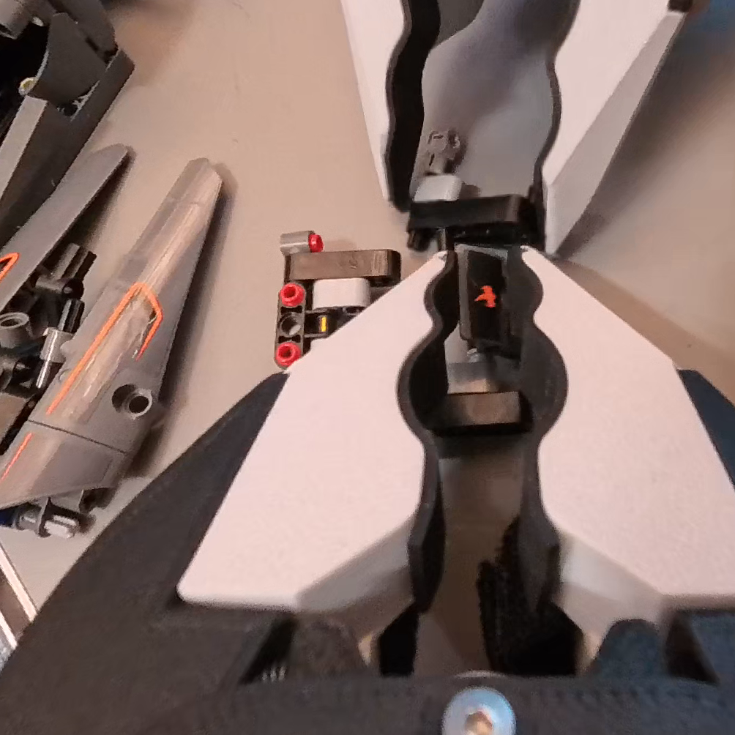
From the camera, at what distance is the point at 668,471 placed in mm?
72

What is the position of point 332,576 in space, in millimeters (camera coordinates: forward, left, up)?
(69, 3, -23)

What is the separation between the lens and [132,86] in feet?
0.687

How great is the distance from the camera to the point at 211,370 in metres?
0.177

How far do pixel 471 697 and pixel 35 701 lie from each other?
0.040 m

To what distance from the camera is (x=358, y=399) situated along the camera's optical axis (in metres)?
0.092

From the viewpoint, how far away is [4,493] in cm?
15.6

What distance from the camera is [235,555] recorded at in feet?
0.241

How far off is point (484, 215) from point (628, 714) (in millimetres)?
123

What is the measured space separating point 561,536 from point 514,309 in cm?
6.2

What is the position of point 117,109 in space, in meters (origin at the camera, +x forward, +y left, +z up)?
(0.208, 0.079, 0.086)

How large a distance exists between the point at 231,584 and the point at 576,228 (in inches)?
5.33

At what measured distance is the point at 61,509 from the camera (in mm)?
173

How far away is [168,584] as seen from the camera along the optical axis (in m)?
0.072

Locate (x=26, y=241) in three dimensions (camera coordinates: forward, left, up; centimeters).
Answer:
(19.0, 9.4, 3.8)

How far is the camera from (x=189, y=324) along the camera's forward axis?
0.599 feet
